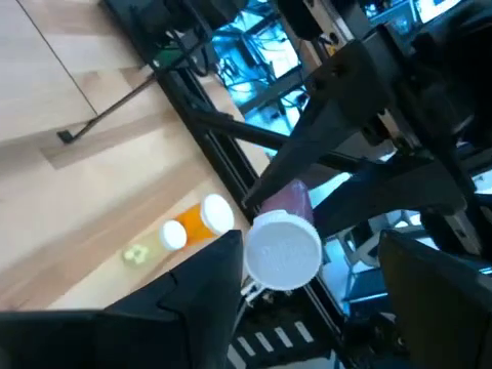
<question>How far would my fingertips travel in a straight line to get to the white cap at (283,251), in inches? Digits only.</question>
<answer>0.4</answer>
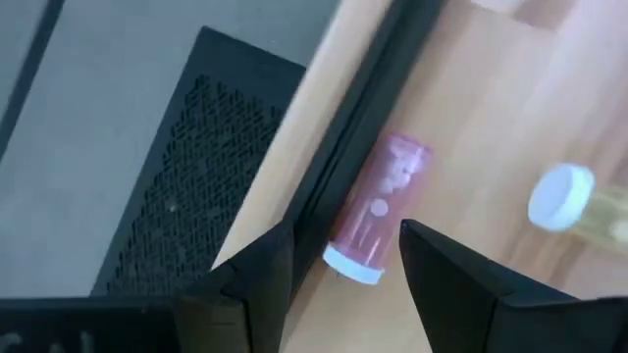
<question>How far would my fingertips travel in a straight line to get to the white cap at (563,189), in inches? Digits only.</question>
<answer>3.3</answer>
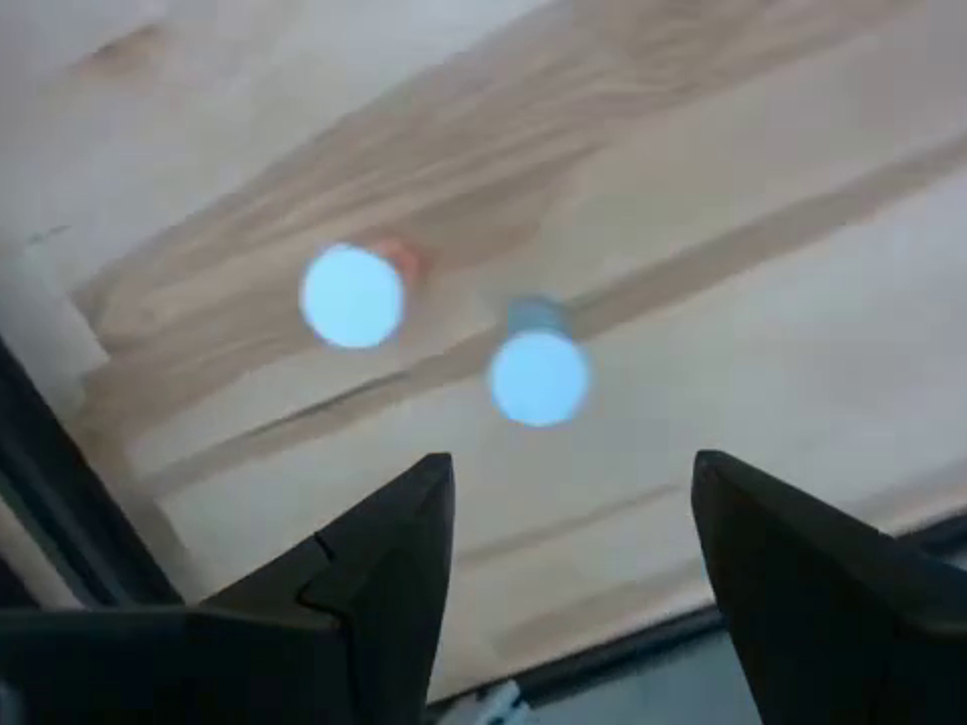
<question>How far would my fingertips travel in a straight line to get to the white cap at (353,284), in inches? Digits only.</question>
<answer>3.4</answer>
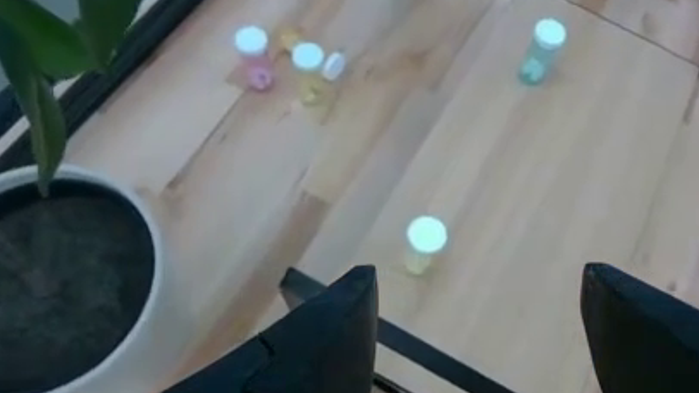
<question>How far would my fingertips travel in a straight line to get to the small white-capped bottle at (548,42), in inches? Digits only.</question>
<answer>15.1</answer>
